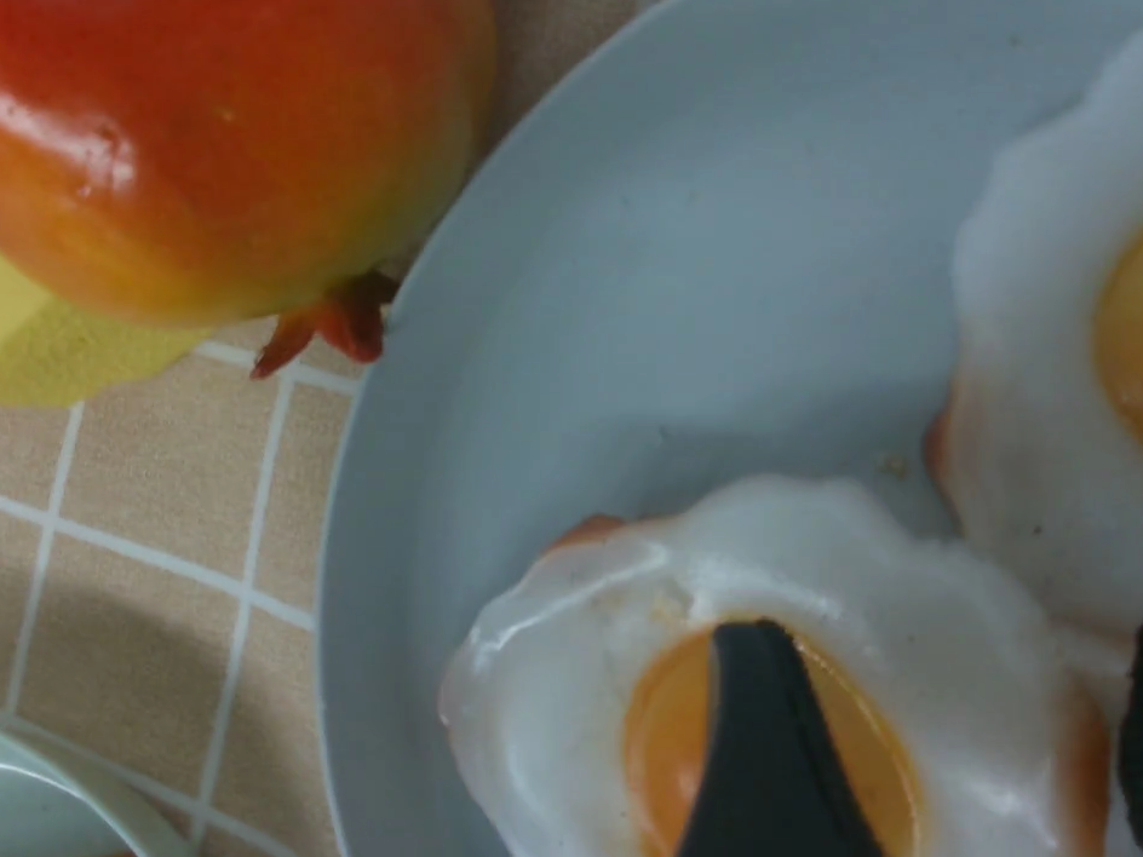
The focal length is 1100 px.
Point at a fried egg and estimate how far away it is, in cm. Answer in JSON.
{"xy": [1101, 443], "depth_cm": 13.4}
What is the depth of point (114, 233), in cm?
13.8
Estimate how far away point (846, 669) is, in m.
0.133
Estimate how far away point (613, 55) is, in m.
0.151
